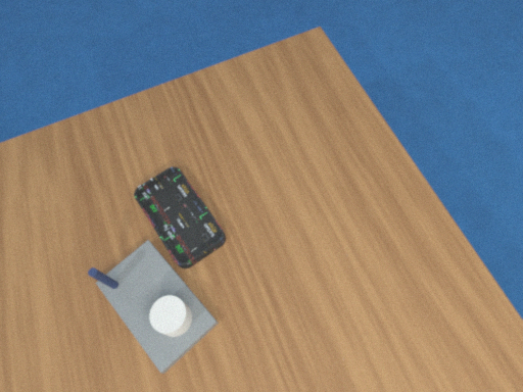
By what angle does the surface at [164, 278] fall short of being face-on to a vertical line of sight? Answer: 0 deg
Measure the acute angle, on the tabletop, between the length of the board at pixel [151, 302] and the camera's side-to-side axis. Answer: 48 deg
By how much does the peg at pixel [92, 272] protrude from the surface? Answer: 4.5 centimetres
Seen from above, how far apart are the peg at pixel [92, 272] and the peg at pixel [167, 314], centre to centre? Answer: 6.6 centimetres
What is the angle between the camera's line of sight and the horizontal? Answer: 64 deg
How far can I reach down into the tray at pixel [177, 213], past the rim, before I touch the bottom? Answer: 1.0 centimetres
